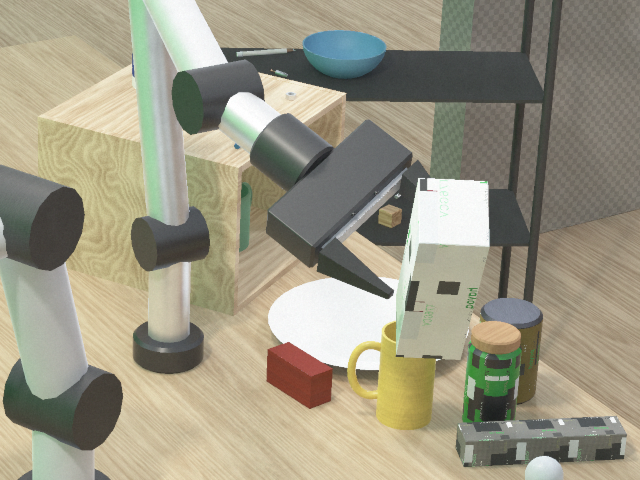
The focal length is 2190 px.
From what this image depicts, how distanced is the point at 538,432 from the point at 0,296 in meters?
0.739

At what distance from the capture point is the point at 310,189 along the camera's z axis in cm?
213.9

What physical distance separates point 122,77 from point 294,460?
70.3 cm

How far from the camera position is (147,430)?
2.508 m

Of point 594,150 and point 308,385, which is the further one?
point 594,150

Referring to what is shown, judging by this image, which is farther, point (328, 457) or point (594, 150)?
point (594, 150)

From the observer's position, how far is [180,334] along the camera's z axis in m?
2.627

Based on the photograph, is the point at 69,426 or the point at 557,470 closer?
the point at 69,426

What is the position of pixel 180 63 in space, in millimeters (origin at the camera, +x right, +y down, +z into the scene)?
(-144, -182, 2259)

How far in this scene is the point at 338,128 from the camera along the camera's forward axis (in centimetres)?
293.5

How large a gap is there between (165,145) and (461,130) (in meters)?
2.093

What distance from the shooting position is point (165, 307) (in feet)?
8.550

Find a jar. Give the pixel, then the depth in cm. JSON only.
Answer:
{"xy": [492, 373], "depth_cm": 249.2}

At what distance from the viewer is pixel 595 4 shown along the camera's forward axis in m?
4.630

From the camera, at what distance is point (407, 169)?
2.161 m

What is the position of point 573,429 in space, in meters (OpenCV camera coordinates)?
(0.288, 0.215, 2.486)

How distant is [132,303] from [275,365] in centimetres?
27.4

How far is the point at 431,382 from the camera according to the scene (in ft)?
8.288
